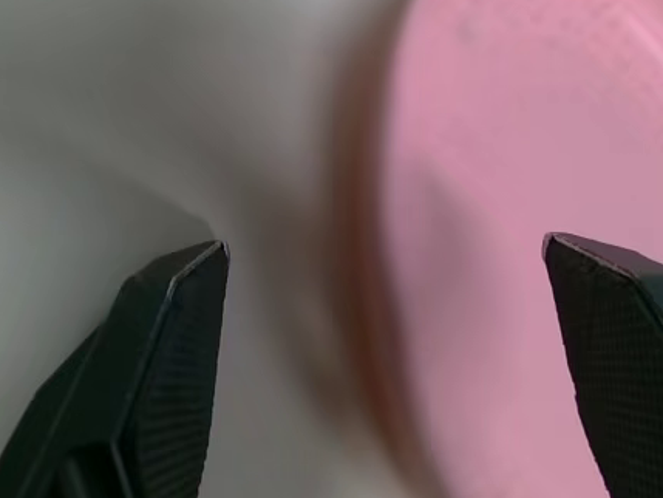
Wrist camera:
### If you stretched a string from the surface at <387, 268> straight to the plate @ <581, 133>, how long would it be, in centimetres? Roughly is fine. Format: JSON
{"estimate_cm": 10}

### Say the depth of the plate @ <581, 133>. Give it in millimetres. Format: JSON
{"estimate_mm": 179}

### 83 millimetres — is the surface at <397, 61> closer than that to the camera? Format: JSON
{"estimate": false}

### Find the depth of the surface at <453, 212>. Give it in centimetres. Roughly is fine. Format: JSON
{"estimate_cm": 13}

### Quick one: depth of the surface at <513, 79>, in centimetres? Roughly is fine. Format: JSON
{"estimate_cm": 16}

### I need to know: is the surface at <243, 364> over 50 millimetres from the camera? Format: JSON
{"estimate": true}

